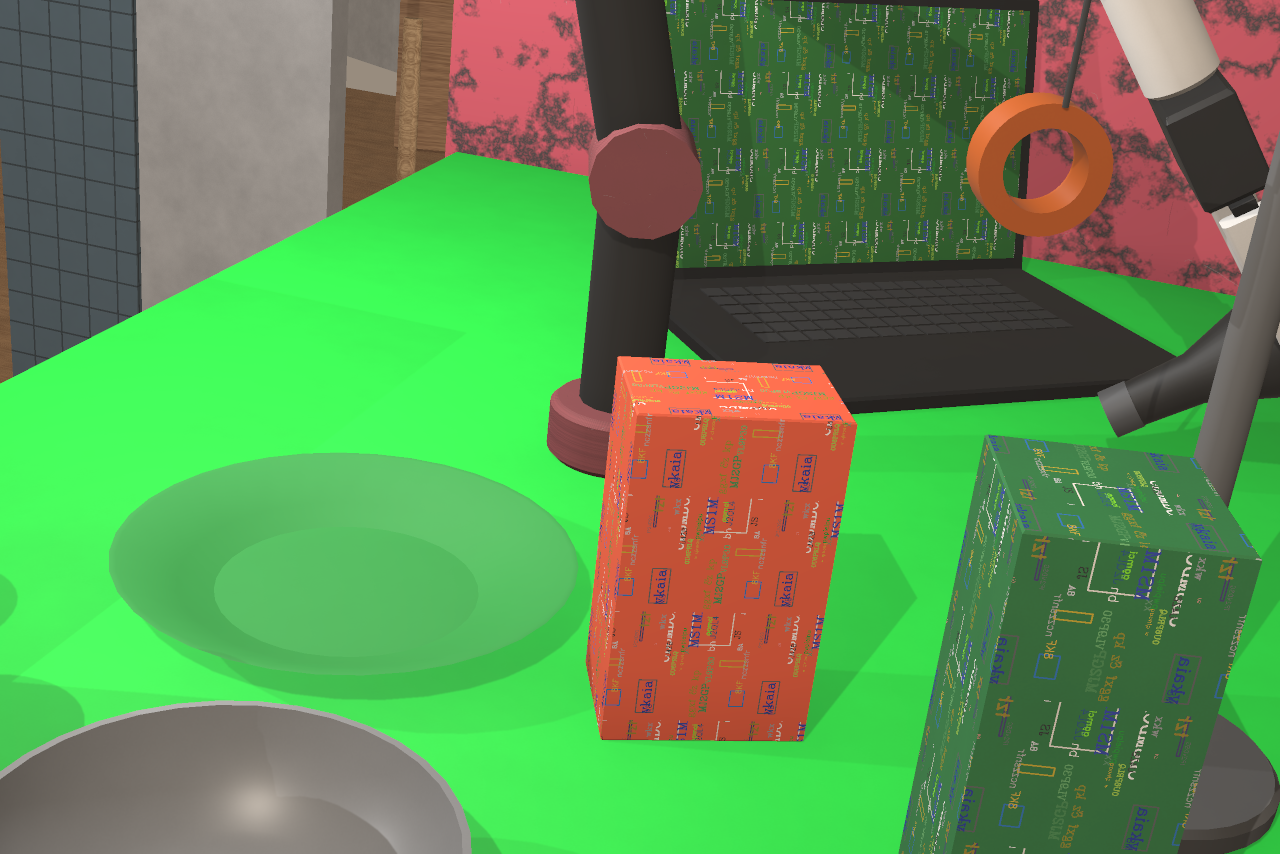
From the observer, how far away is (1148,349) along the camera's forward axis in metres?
1.204

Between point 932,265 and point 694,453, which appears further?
point 932,265

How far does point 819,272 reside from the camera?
50.67 inches

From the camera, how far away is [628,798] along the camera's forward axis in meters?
0.658

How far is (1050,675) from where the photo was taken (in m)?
0.512

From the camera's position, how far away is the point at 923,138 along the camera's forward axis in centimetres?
130.0

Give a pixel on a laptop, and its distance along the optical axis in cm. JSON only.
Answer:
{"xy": [871, 206], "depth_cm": 129.3}

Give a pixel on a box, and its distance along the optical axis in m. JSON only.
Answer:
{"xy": [715, 548], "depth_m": 0.661}

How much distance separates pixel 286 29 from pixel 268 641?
124.9 centimetres

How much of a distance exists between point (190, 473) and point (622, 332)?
24.8 centimetres

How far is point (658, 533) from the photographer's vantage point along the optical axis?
655 mm

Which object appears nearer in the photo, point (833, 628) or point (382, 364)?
point (833, 628)

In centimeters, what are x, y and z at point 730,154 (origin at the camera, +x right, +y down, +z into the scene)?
(6.9, -20.7, 123.6)

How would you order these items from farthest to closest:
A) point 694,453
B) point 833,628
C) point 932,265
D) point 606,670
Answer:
point 932,265 → point 833,628 → point 606,670 → point 694,453

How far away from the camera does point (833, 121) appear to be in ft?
4.150

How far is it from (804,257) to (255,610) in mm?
647

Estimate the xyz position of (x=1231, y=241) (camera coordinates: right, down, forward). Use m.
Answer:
(0.317, -0.099, 0.870)

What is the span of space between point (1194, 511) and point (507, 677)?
0.329 meters

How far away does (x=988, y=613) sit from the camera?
0.525 m
